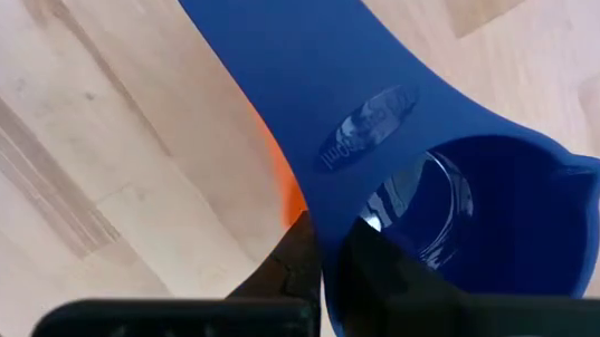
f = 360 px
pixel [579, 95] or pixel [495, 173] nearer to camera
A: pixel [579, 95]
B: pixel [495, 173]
B

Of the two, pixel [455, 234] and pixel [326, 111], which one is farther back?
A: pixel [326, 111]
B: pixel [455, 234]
B

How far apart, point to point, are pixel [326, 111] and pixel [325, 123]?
0.3 centimetres

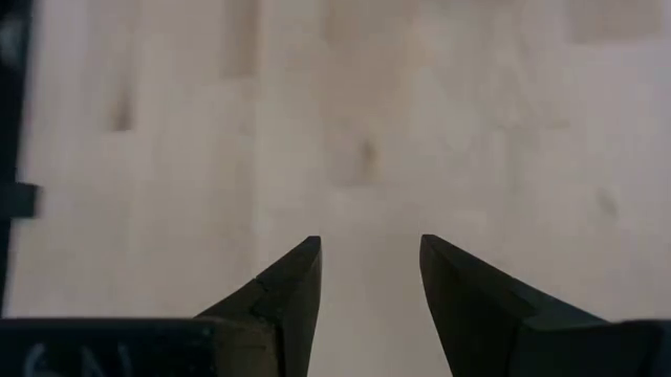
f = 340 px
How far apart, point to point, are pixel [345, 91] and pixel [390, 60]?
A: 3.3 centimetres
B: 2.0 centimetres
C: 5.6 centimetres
A

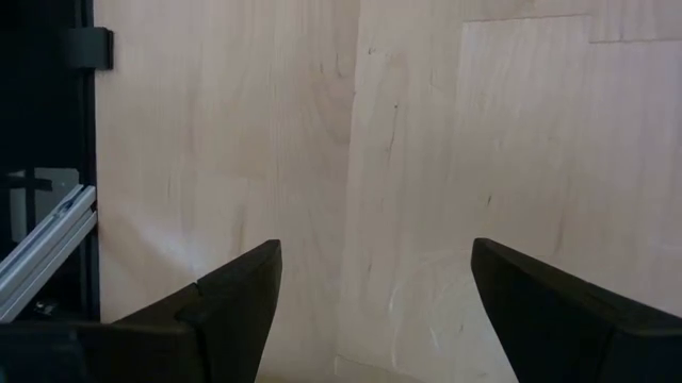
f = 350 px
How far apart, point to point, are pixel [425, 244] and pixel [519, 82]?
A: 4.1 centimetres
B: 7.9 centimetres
B

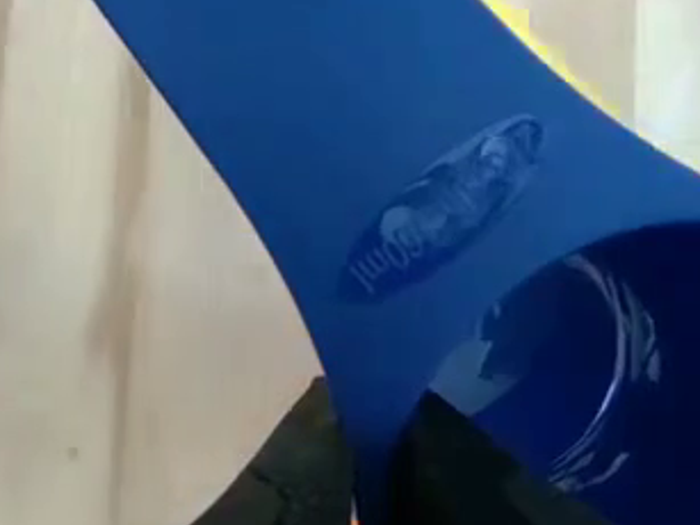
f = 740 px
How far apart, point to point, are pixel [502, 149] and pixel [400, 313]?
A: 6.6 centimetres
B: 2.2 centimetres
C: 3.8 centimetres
B

